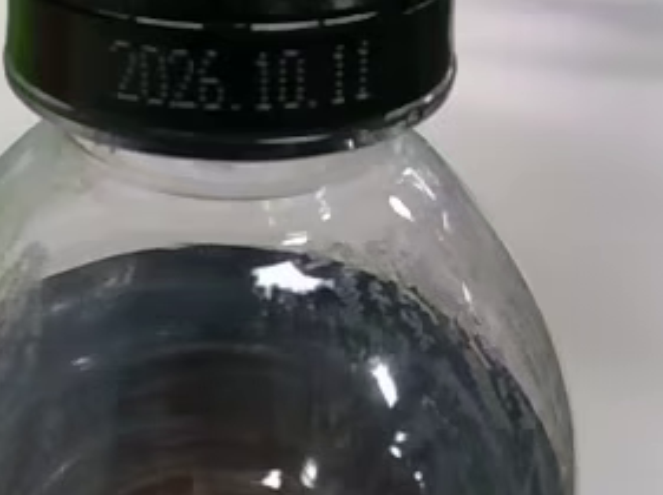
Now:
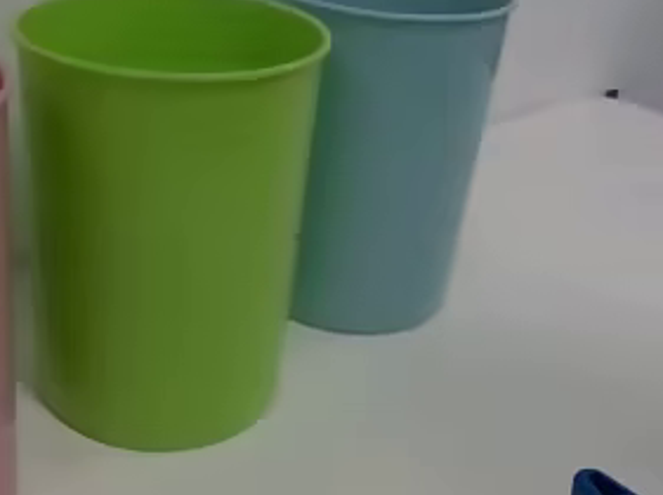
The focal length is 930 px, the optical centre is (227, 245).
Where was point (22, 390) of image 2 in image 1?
out of view
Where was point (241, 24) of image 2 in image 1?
out of view
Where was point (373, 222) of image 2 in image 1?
out of view
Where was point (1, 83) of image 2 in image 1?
out of view
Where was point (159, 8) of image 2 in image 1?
out of view
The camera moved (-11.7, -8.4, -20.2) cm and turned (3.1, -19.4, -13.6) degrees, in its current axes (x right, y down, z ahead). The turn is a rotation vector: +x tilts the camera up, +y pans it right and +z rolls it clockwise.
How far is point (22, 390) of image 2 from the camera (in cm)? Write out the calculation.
Match in image 1: out of view, so can't triangulate
Estimated depth ≈ 56.1 cm
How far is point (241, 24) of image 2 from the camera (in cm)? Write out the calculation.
Match in image 1: out of view, so can't triangulate
Estimated depth ≈ 54.4 cm
